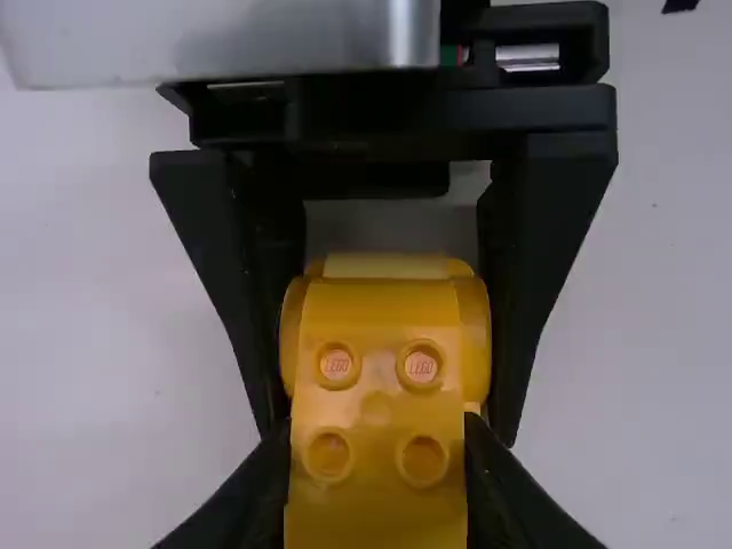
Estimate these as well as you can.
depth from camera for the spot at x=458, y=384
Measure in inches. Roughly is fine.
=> 3 inches
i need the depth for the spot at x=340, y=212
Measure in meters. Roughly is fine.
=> 0.16 meters
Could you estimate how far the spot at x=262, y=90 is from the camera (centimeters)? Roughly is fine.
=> 10 centimeters
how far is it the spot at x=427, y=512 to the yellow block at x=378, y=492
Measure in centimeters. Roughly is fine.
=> 1 centimeter
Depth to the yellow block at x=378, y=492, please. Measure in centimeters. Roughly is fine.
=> 8 centimeters
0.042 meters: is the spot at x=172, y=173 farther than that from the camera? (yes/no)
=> yes
